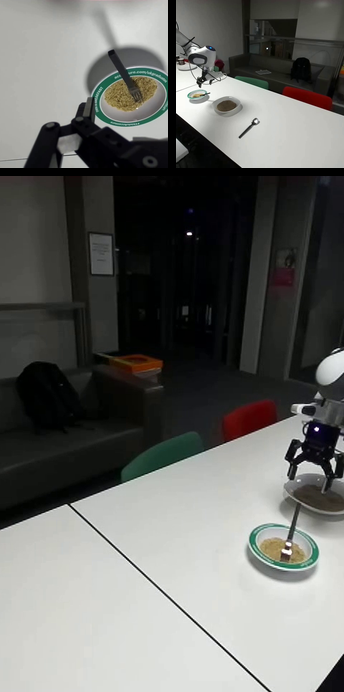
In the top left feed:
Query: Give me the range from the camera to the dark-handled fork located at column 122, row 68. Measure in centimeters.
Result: 22.4 centimeters
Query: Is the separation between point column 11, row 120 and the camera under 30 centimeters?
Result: no
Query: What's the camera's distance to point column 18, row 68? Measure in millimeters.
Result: 319 millimeters
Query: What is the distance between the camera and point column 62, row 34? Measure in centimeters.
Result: 27.0 centimeters
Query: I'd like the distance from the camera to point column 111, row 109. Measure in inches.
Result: 13.6 inches
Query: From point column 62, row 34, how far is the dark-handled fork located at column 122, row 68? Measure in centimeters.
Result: 11.7 centimeters
